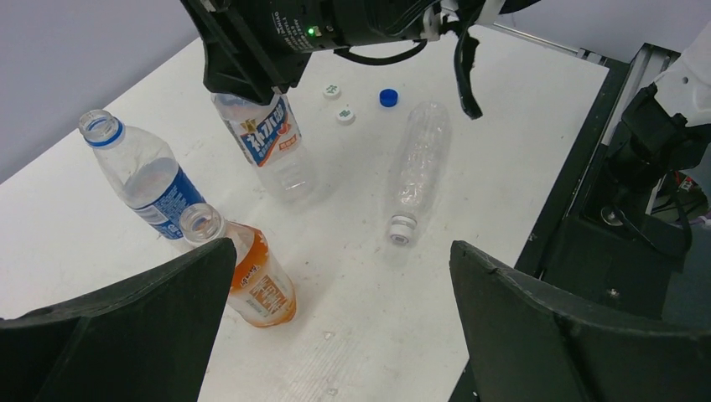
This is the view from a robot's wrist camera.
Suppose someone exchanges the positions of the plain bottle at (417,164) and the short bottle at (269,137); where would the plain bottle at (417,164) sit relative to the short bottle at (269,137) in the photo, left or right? left
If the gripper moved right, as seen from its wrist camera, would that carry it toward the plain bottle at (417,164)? yes
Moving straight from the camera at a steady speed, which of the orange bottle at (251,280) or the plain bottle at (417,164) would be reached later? the plain bottle
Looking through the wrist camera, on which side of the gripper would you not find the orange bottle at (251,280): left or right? right
